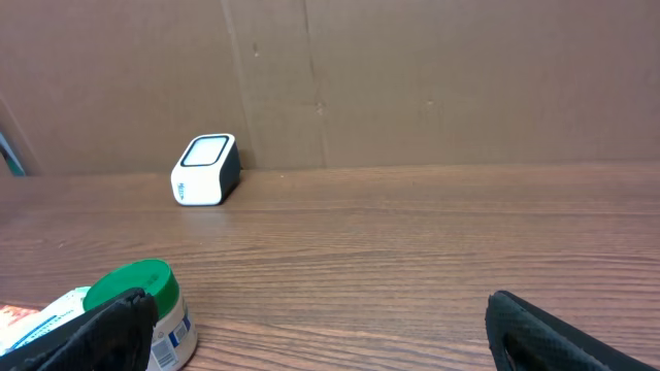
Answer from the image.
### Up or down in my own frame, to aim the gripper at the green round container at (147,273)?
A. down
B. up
A.

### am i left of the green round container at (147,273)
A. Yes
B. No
B.

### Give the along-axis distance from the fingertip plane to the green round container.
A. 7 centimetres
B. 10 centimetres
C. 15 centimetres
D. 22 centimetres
C.

